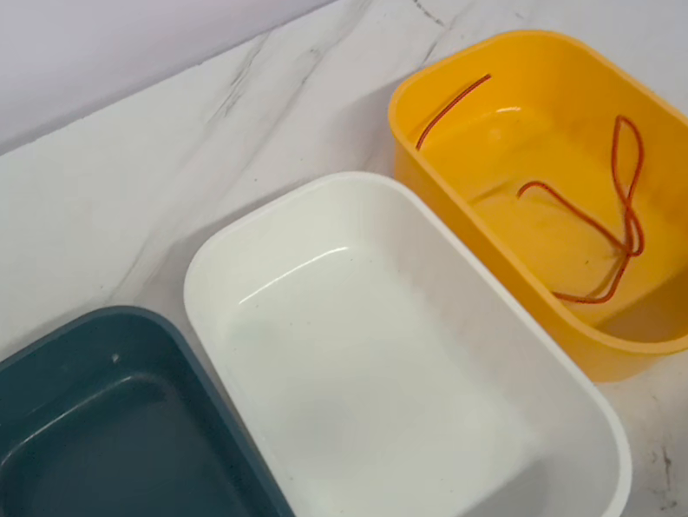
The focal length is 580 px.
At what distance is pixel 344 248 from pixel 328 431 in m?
0.129

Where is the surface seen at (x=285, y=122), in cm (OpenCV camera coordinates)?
(-5.5, -11.0, 51.9)

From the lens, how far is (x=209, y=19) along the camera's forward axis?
57.3 cm

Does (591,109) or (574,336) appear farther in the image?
(591,109)

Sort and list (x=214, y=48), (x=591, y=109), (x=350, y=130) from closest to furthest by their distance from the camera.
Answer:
(x=591, y=109), (x=350, y=130), (x=214, y=48)

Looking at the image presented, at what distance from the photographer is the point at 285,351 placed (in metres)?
0.393

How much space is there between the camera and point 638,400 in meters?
0.391

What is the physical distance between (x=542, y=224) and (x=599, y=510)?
0.213 m

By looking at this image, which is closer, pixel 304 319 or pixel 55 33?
pixel 304 319

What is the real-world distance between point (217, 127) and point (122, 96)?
0.421 feet

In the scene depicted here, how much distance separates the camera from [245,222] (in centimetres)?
37.5

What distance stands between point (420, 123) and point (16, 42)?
0.344 meters

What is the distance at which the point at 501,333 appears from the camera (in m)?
0.361

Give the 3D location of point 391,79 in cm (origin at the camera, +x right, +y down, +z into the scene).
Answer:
(3.7, -14.8, 55.2)

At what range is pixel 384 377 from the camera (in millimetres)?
387

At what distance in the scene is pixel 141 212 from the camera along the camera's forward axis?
0.461 meters

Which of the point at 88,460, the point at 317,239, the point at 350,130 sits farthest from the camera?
the point at 350,130

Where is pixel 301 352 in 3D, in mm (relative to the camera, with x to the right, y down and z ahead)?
(-31, 60, 394)

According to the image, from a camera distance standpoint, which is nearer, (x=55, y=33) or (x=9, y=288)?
(x=9, y=288)

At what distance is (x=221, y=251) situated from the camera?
14.68 inches

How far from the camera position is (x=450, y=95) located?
0.483 meters

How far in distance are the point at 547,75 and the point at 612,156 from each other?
0.076 m

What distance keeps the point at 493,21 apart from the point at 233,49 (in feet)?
0.807
